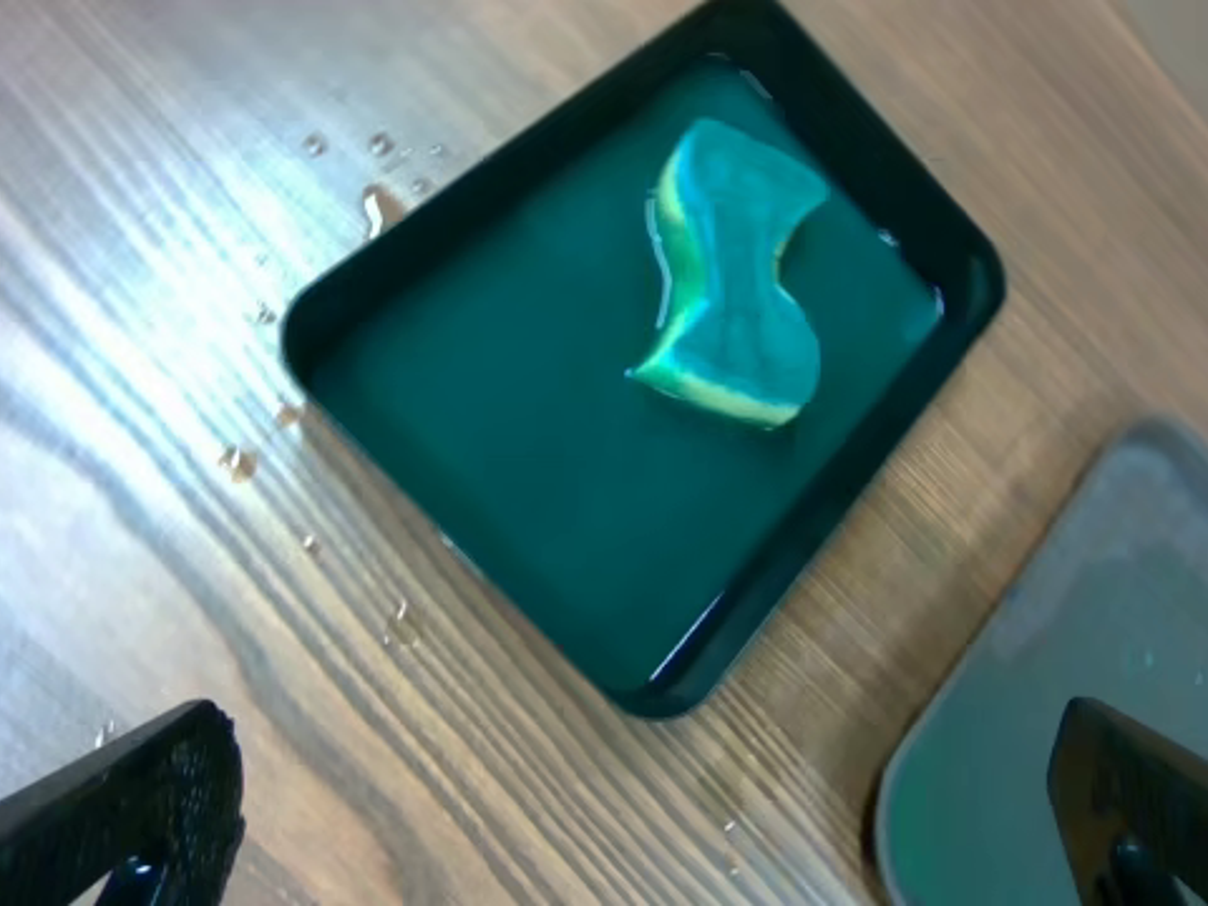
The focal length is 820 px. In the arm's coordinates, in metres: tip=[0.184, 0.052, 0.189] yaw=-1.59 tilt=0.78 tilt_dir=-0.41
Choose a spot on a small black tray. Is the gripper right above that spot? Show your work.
Small black tray: pixel (461, 341)
Spot straight below the gripper: (433, 688)
Error right in the picture ≈ 0.001 m
Error up in the picture ≈ 0.126 m
Picture right, in the arm's axes = (cos(yaw), sin(yaw)) = (cos(-1.59), sin(-1.59)) = (-0.019, -1.000)
Picture up, in the arm's axes = (-sin(yaw), cos(yaw)) = (1.000, -0.019)
Move = error right × picture right + error up × picture up = 0.001 × (-0.019, -1.000) + 0.126 × (1.000, -0.019) = (0.126, -0.003) m
Target = tip + move = (0.184, 0.052) + (0.126, -0.003) = (0.310, 0.049) m
Length of the move = √(0.126² + (-0.003)²) = 0.126 m
Lined up (within 0.02 m)? 0.126 ≥ 0.02, so no
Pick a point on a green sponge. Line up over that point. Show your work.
Green sponge: pixel (731, 361)
Spot straight below the gripper: (433, 688)
Error right in the picture ≈ 0.100 m
Error up in the picture ≈ 0.123 m
Picture right, in the arm's axes = (cos(yaw), sin(yaw)) = (cos(-1.59), sin(-1.59)) = (-0.019, -1.000)
Picture up, in the arm's axes = (-sin(yaw), cos(yaw)) = (1.000, -0.019)
Move = error right × picture right + error up × picture up = 0.100 × (-0.019, -1.000) + 0.123 × (1.000, -0.019) = (0.121, -0.102) m
Target = tip + move = (0.184, 0.052) + (0.121, -0.102) = (0.305, -0.050) m
Length of the move = √(0.121² + (-0.102)²) = 0.158 m
Lined up before the move (within 0.02 m)? 0.158 ≥ 0.02, so no
